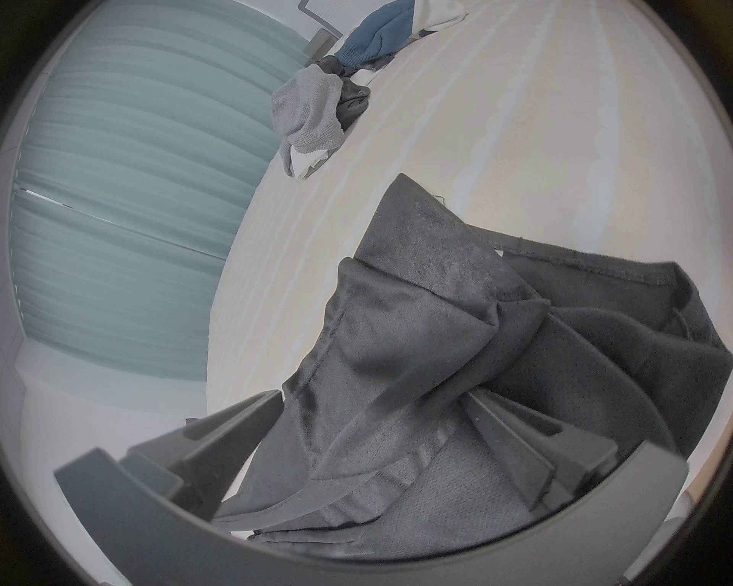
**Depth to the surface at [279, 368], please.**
Somewhere near 22.5 centimetres.

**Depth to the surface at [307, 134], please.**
Somewhere near 23.4 centimetres.

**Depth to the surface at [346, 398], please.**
Somewhere near 13.0 centimetres.

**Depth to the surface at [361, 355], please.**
Somewhere near 13.0 centimetres.

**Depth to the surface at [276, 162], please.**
Somewhere near 72.7 centimetres.

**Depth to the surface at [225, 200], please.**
Somewhere near 114.7 centimetres.

